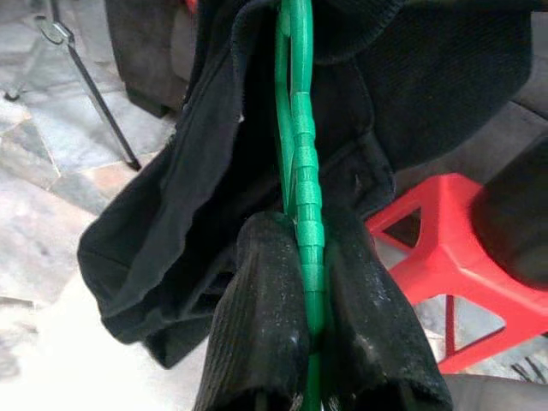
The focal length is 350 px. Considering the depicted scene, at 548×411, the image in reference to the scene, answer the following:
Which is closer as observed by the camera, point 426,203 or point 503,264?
point 503,264

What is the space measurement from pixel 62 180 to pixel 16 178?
9.8 cm

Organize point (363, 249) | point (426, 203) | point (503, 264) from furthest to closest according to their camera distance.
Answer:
point (426, 203)
point (503, 264)
point (363, 249)

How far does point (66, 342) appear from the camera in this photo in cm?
70.9

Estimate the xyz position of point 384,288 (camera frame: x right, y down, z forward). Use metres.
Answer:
(0.019, 0.015, 0.062)

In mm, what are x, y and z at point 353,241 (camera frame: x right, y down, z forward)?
(15, 7, 71)

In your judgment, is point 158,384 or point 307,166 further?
point 158,384

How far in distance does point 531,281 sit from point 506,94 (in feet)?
2.13

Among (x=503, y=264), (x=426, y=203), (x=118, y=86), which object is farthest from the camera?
(x=118, y=86)

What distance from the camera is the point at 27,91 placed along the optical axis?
1015mm

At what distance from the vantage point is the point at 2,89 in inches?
38.99

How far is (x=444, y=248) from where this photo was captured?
644 mm

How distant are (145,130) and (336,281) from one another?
3.683 feet

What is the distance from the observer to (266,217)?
0.08m

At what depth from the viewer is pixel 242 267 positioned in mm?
69

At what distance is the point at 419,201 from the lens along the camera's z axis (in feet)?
2.79

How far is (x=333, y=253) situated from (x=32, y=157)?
3.511ft

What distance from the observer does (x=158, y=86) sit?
1.00 meters

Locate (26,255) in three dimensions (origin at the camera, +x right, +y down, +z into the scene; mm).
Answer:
(-565, 111, 776)

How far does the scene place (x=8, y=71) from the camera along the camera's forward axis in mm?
1030

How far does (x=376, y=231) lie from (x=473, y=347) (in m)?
0.37

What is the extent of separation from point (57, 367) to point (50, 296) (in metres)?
0.15

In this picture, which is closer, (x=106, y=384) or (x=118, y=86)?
(x=106, y=384)
